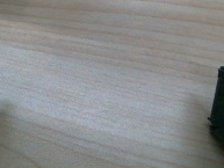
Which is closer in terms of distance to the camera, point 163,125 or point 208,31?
point 163,125

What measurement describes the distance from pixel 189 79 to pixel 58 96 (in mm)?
56

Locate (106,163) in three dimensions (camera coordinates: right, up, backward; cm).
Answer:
(-0.2, -2.9, -9.4)

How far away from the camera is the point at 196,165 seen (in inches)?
3.87

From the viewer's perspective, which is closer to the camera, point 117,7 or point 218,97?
point 218,97

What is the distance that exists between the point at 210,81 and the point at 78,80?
5.6 centimetres

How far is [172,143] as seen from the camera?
10.0cm

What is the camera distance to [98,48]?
0.371 feet

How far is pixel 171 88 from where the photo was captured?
10.9 centimetres

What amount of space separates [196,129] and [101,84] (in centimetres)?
4.1

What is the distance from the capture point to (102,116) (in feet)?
0.332

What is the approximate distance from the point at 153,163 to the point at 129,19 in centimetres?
6.5

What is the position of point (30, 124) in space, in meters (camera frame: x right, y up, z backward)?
(-0.032, -0.016, -0.096)

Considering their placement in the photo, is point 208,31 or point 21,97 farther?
point 208,31

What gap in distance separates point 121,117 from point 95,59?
2.8 centimetres

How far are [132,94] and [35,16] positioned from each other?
0.059m

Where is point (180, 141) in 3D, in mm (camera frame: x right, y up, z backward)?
(25, -22, -101)

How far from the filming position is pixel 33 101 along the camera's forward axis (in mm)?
100

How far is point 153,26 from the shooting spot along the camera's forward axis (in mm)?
121

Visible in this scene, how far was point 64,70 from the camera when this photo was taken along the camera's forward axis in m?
0.107

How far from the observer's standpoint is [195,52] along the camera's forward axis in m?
0.118
